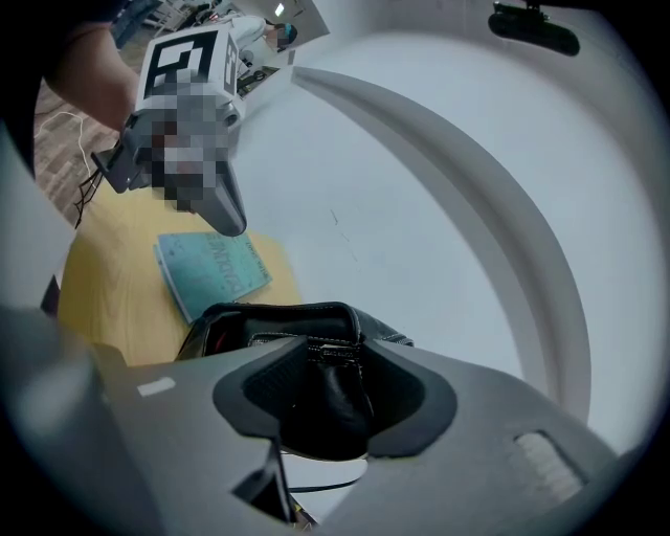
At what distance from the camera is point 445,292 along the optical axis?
0.38 m

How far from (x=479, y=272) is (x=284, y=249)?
68.9cm

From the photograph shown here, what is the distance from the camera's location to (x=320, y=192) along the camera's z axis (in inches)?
25.23

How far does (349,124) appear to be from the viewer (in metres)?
0.67

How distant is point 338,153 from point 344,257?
1.662 feet

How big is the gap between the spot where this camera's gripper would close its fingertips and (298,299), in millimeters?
460

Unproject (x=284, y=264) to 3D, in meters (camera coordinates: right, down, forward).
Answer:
(-0.191, 0.000, 0.585)

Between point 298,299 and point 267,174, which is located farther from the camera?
point 267,174

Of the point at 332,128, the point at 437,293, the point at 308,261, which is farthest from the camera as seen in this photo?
the point at 332,128

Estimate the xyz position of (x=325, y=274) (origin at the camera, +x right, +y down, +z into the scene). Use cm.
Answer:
(-3.3, 3.7, 55.4)

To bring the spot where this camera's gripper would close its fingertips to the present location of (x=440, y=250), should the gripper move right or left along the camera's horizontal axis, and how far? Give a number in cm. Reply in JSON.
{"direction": "right", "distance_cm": 31.5}

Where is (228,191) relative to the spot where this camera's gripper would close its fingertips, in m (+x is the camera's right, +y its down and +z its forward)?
(-0.108, -0.133, 0.038)

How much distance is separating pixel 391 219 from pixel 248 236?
453 mm

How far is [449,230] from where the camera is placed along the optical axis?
1.330ft

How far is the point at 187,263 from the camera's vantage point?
231 millimetres

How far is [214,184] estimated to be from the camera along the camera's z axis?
0.343 ft

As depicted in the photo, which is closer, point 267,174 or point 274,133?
point 267,174

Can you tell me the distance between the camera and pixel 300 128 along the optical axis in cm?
83.7

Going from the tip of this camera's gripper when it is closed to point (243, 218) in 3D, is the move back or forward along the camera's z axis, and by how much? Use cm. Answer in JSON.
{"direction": "forward", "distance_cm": 4.9}

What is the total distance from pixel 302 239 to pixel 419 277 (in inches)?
17.80

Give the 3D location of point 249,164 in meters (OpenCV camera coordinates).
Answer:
(-0.643, -0.758, 1.000)

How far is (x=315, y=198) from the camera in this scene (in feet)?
2.12

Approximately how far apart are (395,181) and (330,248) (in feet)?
1.12

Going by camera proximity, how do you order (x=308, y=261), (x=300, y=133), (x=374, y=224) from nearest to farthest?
(x=374, y=224) → (x=308, y=261) → (x=300, y=133)

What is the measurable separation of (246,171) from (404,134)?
1074 millimetres

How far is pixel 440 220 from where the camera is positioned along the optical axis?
16.63 inches

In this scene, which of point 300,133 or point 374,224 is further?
point 300,133
